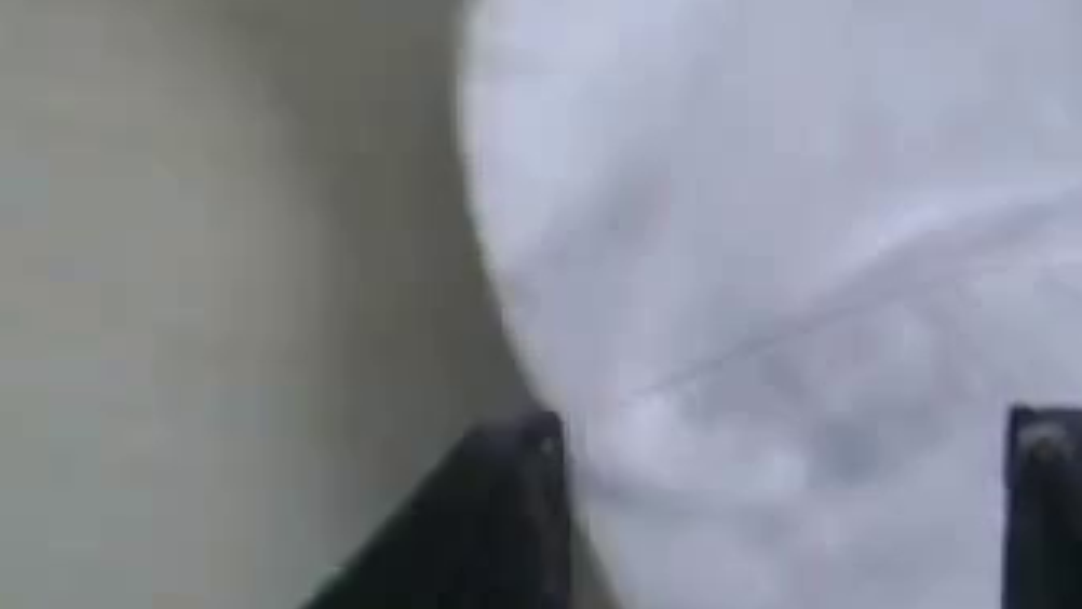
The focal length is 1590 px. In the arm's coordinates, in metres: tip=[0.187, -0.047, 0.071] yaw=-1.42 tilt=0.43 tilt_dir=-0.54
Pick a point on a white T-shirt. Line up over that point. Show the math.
White T-shirt: at (1035, 50)
Going straight down, the gripper lands at: (620, 365)
Gap right in the image ≈ 0.061 m
Gap up in the image ≈ 0.036 m
Image right, in the arm's axes = (cos(yaw), sin(yaw)) = (cos(-1.42), sin(-1.42)) = (0.150, -0.989)
Image up, in the arm's axes = (-sin(yaw), cos(yaw)) = (0.989, 0.150)
Move = gap right * image right + gap up * image up = 0.061 * (0.150, -0.989) + 0.036 * (0.989, 0.150) = (0.045, -0.055) m
Target = tip + move = (0.187, -0.047) + (0.045, -0.055) = (0.232, -0.102) m
Distance to move = sqrt(0.045^2 + (-0.055)^2) = 0.071 m
Lined up already (within 0.02 m)? 0.071 >= 0.02, so no
